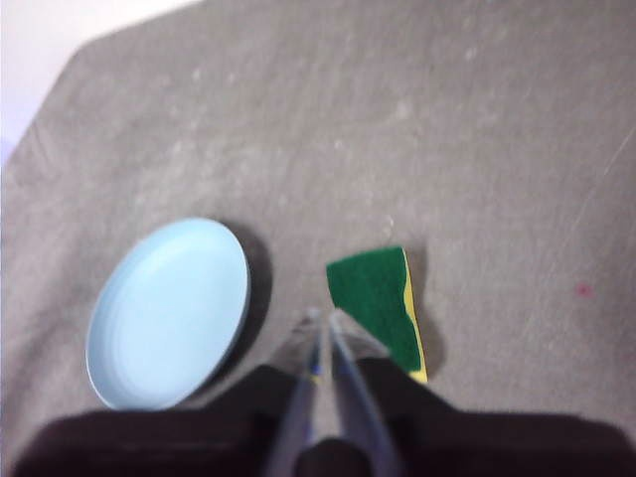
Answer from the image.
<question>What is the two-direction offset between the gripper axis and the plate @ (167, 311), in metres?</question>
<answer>Aligning the claw with the plate @ (167, 311) in the gripper frame takes 0.164 m to the left and 0.169 m down.</answer>
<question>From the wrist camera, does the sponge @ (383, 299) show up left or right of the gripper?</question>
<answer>Right, as far as I can tell.</answer>
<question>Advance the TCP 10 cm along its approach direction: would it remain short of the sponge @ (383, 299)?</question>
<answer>Yes</answer>
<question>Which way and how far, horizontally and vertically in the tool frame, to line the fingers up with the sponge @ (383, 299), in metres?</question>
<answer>Move 0.044 m to the right and 0.095 m down.</answer>
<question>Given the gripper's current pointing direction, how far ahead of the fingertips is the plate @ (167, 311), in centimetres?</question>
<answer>About 29.3 cm along the axis.</answer>
